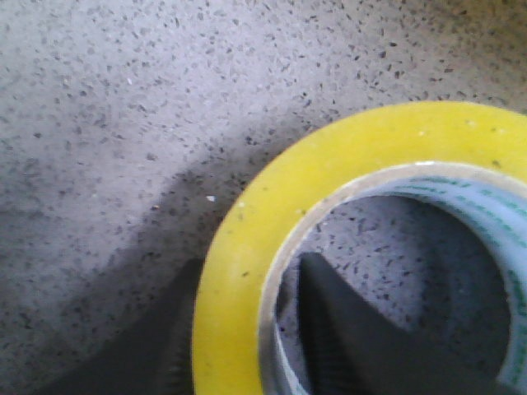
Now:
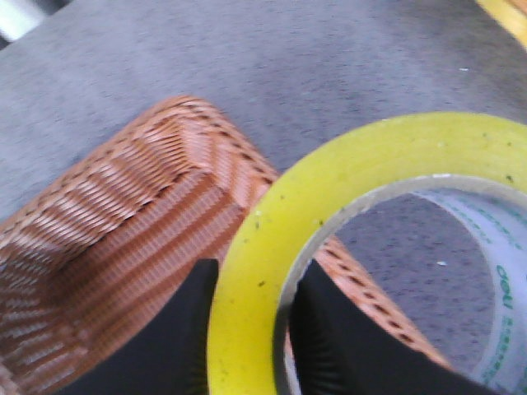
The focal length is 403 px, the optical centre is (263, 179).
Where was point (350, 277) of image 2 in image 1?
out of view
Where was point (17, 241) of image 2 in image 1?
out of view
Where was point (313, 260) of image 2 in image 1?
on the gripper
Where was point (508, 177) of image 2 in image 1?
moved
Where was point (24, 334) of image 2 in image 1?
out of view
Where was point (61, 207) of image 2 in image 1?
out of view
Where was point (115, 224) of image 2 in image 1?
out of view
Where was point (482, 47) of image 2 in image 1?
out of view
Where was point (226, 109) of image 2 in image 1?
out of view
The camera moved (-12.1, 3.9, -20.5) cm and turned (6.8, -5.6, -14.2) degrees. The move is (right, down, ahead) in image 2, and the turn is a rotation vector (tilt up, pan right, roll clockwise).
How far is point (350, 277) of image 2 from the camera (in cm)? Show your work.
Match in image 1: out of view, so can't triangulate
Estimated depth ~ 29.1 cm
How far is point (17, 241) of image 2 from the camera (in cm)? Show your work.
Match in image 1: out of view, so can't triangulate
Estimated depth ~ 30.6 cm
